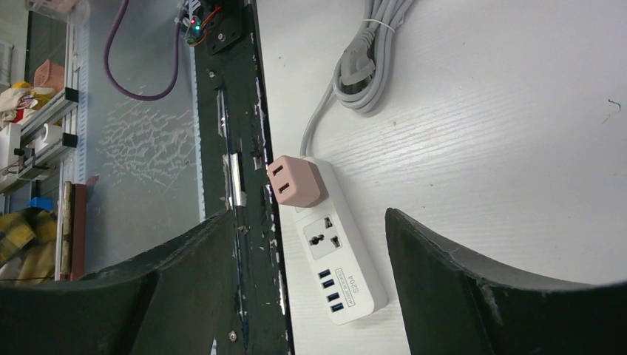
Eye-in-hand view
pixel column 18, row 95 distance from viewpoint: 249.8 centimetres
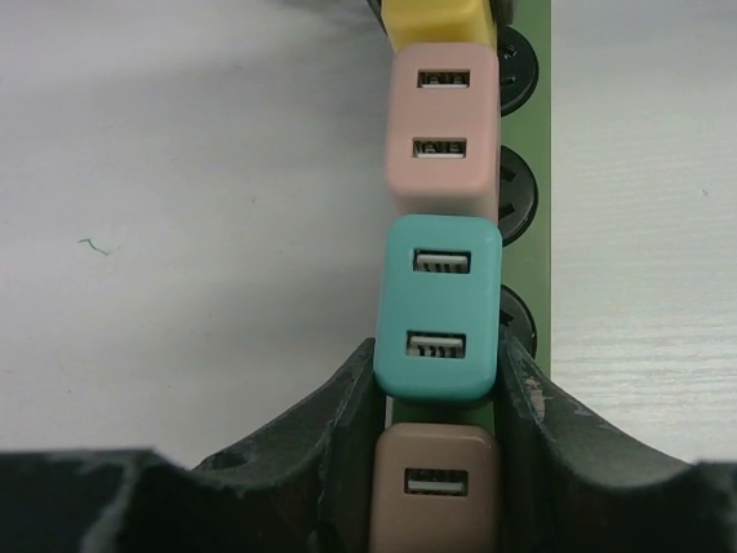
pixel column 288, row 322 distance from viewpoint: 22.2 centimetres
